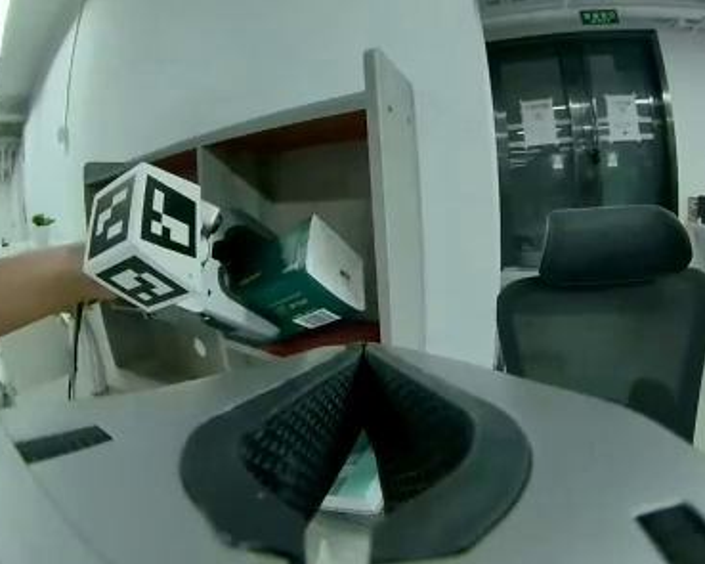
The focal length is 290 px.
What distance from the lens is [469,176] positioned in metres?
0.333

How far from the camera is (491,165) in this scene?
31.6 centimetres

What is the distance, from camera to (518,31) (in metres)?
1.799

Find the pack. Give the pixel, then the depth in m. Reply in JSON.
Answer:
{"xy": [306, 280], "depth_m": 0.268}

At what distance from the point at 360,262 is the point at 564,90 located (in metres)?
3.164

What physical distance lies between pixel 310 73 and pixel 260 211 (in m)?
0.243

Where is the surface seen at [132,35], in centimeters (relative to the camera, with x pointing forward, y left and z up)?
(59.6, 76.0, 75.3)

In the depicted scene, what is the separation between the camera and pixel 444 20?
27.1cm

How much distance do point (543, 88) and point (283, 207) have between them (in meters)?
3.084

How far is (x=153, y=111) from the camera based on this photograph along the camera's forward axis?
0.604 meters

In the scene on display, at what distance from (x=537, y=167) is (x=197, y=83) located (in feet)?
9.751

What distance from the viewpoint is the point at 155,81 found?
575 millimetres

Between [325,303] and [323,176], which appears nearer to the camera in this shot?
[325,303]

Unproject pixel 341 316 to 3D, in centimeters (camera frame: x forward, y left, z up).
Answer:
(31.2, 1.2, -3.7)

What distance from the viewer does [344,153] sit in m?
0.391

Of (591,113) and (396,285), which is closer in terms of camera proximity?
(396,285)

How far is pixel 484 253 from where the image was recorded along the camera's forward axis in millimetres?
357

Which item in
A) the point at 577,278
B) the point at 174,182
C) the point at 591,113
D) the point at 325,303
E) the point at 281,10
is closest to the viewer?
the point at 174,182
